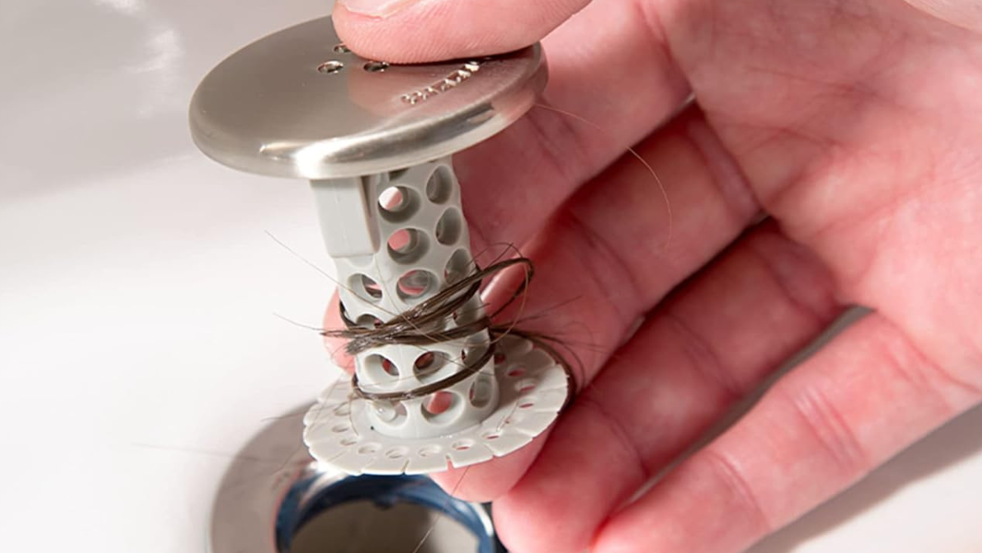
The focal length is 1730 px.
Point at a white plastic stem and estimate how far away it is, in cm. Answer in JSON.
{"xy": [397, 278], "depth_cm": 25.5}
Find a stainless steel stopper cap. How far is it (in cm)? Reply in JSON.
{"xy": [353, 106], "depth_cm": 24.1}
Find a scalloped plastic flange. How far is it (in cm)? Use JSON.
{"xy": [455, 450], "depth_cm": 25.9}
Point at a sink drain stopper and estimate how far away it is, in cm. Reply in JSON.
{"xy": [390, 237], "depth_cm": 26.9}
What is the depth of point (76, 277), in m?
0.346
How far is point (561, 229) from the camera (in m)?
0.329
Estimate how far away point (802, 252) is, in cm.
33.8
